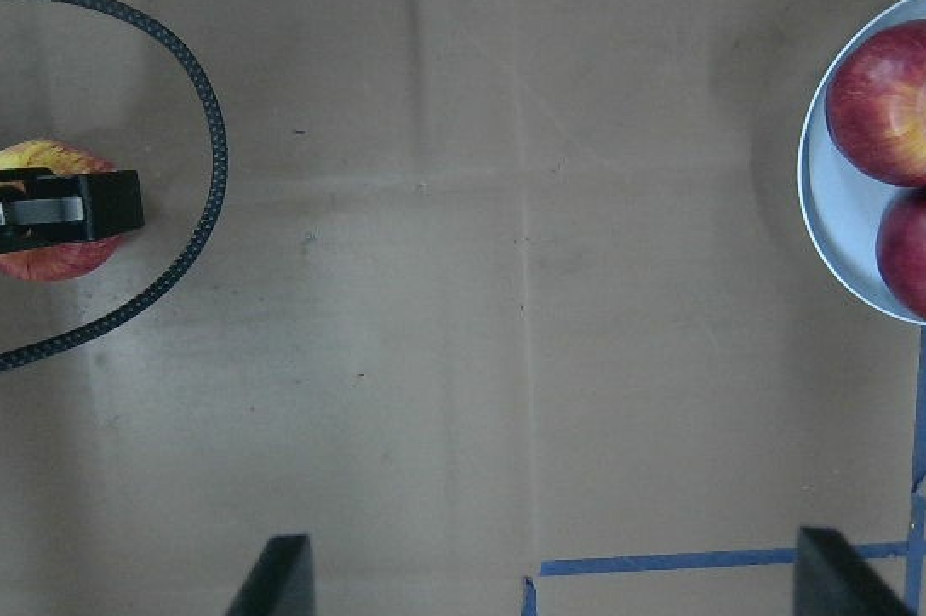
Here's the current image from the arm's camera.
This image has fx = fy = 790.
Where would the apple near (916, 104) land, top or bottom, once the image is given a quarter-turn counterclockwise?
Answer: top
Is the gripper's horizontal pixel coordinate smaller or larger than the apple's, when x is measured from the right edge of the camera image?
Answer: larger
